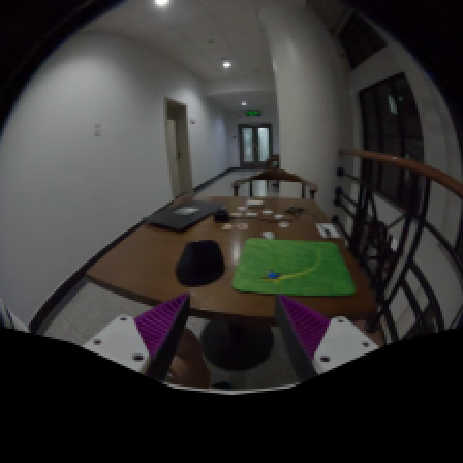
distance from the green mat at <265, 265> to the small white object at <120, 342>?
approx. 0.345 meters

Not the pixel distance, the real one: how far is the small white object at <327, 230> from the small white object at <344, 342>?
approx. 0.519 meters

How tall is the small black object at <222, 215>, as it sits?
approx. 0.027 meters

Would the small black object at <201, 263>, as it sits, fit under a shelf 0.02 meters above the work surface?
nope

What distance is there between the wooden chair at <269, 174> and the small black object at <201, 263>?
approx. 1.281 meters

